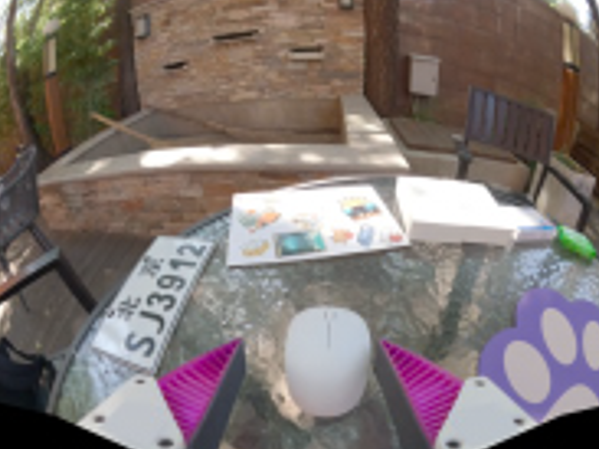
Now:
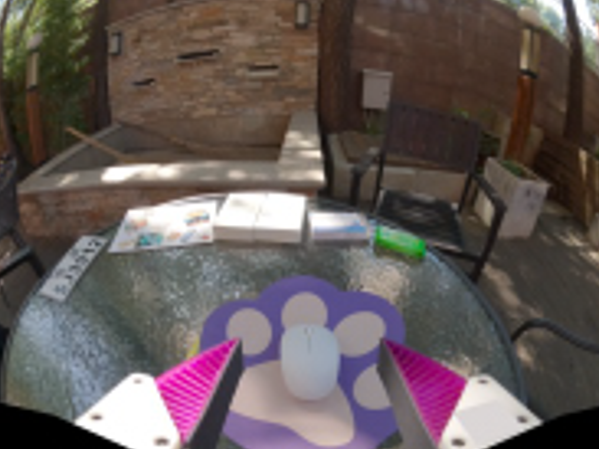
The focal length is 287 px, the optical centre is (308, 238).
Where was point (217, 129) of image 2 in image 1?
[259, 113]
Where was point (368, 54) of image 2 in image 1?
[413, 38]
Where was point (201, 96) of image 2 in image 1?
[240, 79]
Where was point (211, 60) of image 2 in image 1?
[250, 41]
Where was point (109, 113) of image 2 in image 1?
[138, 98]
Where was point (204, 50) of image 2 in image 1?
[242, 31]
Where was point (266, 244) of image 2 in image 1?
[474, 247]
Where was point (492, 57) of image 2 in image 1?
[530, 47]
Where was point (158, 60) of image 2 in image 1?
[191, 42]
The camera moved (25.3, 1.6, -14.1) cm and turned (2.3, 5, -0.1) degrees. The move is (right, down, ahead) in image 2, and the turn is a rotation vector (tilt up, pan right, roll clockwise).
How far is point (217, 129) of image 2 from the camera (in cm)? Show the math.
In image 1: (259, 113)
Lens distortion: too large to triangulate
Depth by eye ≈ 295.8 cm
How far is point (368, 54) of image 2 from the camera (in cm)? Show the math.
In image 1: (413, 38)
Lens distortion: too large to triangulate
Depth by eye ≈ 272.4 cm
